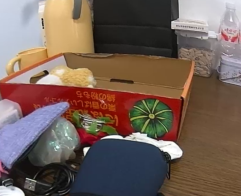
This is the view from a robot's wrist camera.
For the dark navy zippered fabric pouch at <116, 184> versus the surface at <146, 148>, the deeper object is the surface at <146, 148>.
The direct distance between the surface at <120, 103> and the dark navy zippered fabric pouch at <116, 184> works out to 17.2 cm.
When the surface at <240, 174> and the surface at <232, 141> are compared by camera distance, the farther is the surface at <232, 141>.
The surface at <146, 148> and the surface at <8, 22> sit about 110.8 cm from each other.
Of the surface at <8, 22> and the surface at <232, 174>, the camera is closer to the surface at <232, 174>.
